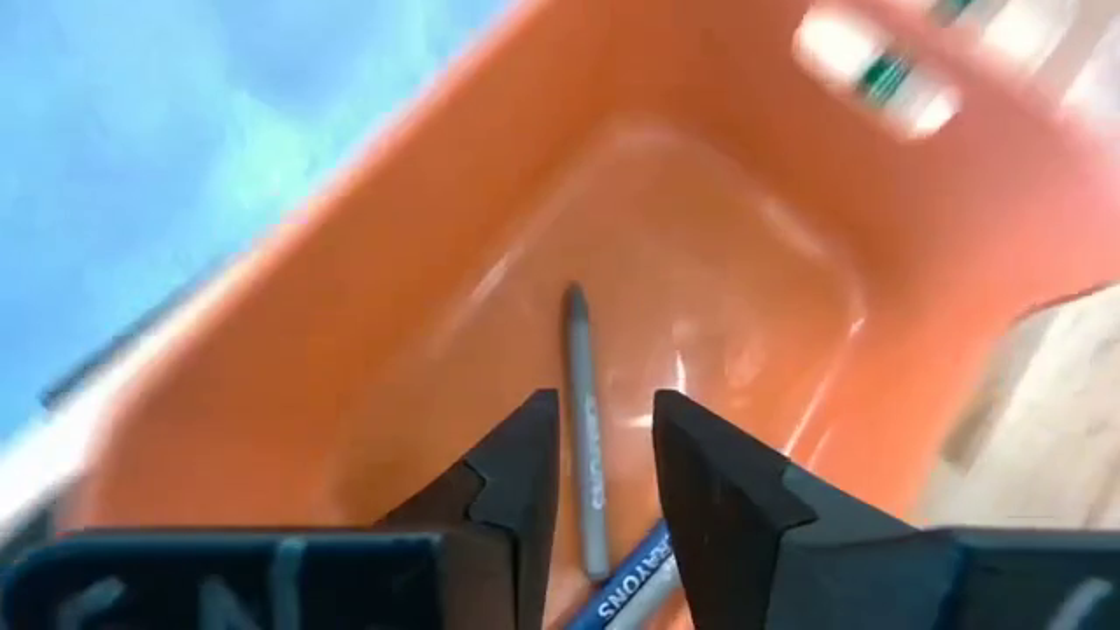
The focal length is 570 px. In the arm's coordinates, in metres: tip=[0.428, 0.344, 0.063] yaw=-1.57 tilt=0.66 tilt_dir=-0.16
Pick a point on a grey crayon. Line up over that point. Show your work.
Grey crayon: pixel (583, 420)
Where the gripper would land: (572, 445)
Gap right in the picture ≈ 0.003 m
Gap up in the picture ≈ 0.007 m
Picture right, in the arm's axes = (cos(yaw), sin(yaw)) = (cos(-1.57), sin(-1.57)) = (0.001, -1.000)
Picture up, in the arm's axes = (-sin(yaw), cos(yaw)) = (1.000, 0.001)
Move = gap right · picture right + gap up · picture up = 0.003 · (0.001, -1.000) + 0.007 · (1.000, 0.001) = (0.007, -0.003) m
Goal = tip + move = (0.428, 0.344) + (0.007, -0.003) = (0.435, 0.341) m
Distance to move = √(0.007² + (-0.003)²) = 0.008 m
Lined up before the move (within 0.02 m)? 0.008 < 0.02, so yes
